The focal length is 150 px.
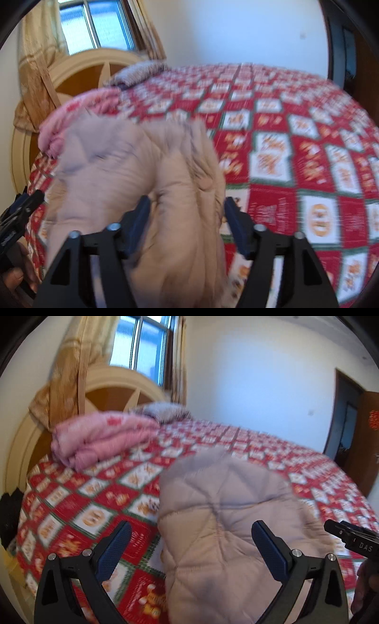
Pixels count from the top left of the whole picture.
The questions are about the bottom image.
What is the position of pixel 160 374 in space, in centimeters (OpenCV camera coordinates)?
(-40.1, -136.9, 152.1)

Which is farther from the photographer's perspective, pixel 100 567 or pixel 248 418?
pixel 248 418

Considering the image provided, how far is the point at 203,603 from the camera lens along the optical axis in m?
0.10

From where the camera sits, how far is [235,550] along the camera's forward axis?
13.9 cm

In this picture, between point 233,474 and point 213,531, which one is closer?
point 213,531

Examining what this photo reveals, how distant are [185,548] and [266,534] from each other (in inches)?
3.84

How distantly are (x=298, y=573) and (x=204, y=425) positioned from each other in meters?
1.34

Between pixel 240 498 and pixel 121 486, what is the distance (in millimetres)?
318

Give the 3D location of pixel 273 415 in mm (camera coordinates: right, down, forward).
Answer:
(1243, -961, 1796)

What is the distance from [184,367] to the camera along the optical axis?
155.7 cm

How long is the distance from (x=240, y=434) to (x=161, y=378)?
1318 millimetres

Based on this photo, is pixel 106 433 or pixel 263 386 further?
pixel 263 386

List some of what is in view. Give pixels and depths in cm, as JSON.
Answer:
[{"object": "pillow", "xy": [165, 411], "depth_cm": 115.3}, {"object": "puffy tan coat", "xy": [225, 516], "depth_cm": 17.2}, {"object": "folded pink blanket", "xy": [101, 439], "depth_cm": 49.9}, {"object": "bed", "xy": [308, 468], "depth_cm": 64.7}]

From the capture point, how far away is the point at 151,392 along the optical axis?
129.3 cm

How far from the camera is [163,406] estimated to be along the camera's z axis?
1205mm

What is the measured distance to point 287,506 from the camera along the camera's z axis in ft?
0.57

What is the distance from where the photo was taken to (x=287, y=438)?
1856 millimetres

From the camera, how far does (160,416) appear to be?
1069 millimetres
